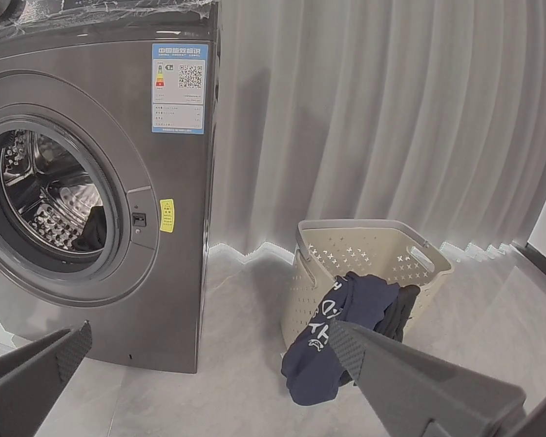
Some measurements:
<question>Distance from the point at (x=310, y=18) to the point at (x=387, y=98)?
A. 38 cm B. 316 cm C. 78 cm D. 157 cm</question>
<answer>A</answer>
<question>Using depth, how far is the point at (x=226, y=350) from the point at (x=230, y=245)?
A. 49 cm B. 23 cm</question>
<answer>A</answer>
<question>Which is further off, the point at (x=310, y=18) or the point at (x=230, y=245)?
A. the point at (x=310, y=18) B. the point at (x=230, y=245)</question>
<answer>B</answer>
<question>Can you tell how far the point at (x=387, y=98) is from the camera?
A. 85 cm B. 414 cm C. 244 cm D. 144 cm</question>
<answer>A</answer>
